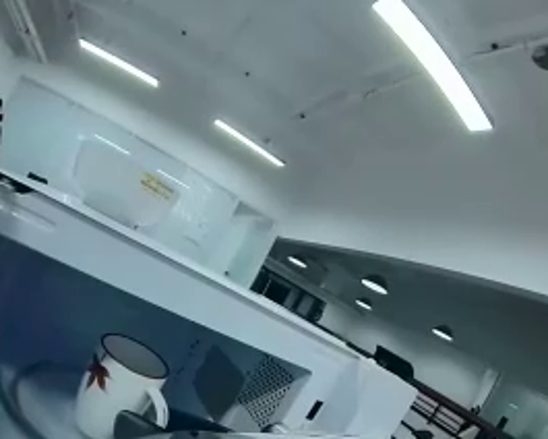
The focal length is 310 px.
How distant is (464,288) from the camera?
5354mm

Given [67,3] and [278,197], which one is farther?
[278,197]

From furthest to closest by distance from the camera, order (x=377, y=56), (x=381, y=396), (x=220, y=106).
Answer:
(x=220, y=106) > (x=377, y=56) > (x=381, y=396)

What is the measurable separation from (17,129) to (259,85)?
3958 millimetres

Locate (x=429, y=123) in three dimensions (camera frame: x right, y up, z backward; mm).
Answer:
(1878, 1179, -3799)

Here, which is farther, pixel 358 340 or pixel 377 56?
pixel 358 340

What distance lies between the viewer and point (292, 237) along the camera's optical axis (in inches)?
216.63

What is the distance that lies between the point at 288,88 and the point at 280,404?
15.528 ft

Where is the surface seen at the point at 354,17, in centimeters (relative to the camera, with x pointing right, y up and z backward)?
(86.5, 200.8, -303.3)

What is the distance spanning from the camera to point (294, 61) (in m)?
3.985

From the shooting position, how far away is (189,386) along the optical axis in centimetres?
38.7

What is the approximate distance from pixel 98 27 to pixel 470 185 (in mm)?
5840

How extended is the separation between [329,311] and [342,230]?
79.10 inches

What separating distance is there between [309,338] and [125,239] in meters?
0.174

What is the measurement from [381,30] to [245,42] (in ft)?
5.766

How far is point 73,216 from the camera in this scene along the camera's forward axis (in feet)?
0.512

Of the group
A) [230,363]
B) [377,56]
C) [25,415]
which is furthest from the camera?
[377,56]

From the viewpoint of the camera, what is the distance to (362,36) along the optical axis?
3.204 m

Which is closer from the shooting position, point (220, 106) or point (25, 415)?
point (25, 415)

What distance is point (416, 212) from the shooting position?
12.963ft

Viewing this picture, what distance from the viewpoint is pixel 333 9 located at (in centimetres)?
303.5

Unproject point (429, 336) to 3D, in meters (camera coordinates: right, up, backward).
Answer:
(3.312, -2.273, -6.167)

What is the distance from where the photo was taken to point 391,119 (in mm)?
4114
